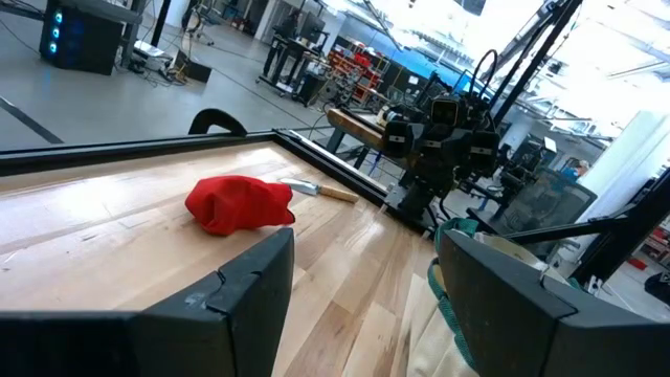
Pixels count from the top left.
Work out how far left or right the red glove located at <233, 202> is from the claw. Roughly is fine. 5 in left
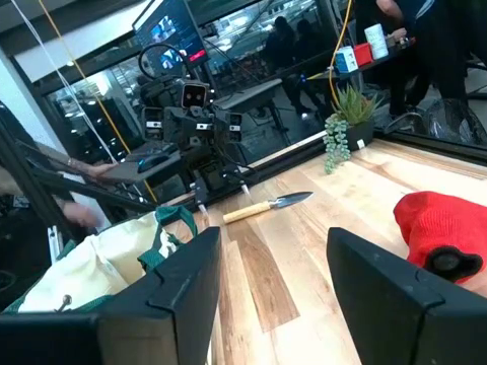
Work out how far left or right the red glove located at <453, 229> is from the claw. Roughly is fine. 6 in right
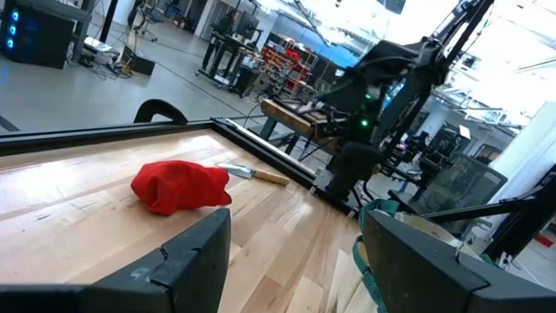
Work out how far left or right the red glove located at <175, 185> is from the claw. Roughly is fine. 5 in left
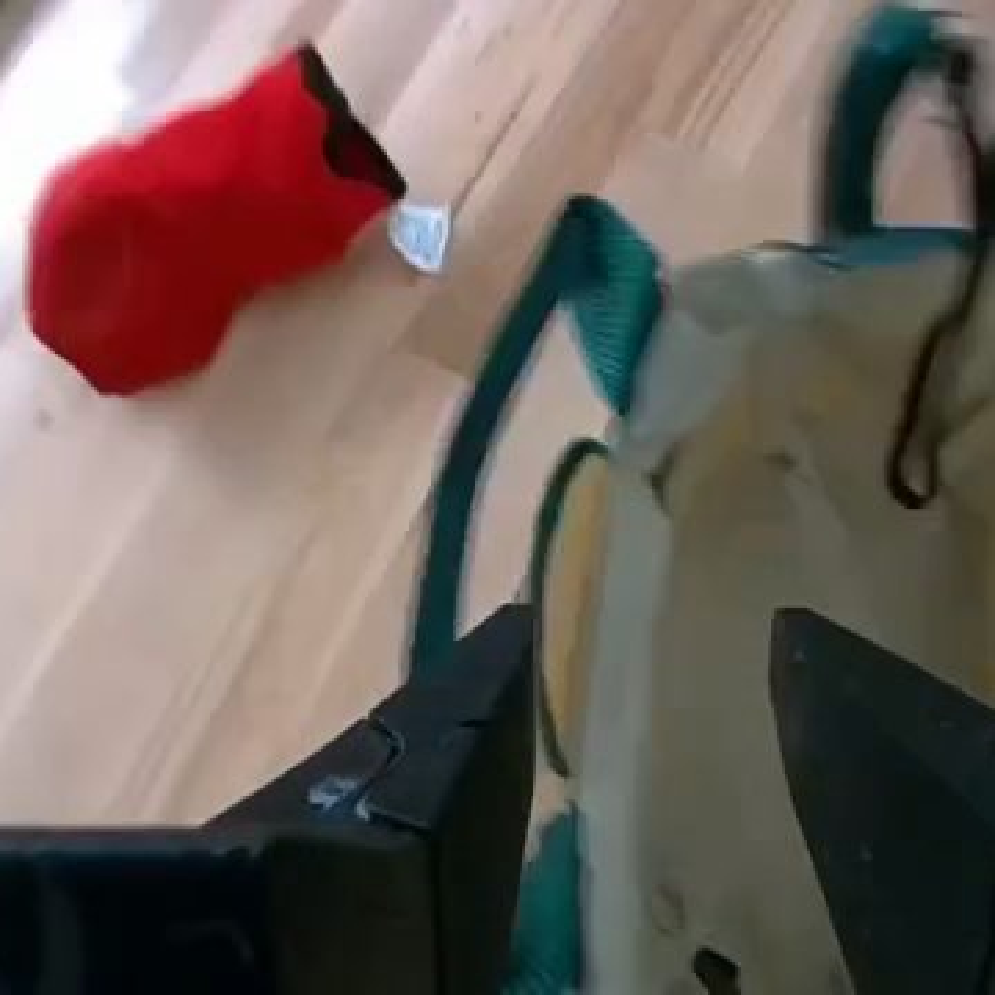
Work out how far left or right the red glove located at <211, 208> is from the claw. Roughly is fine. 5 in left
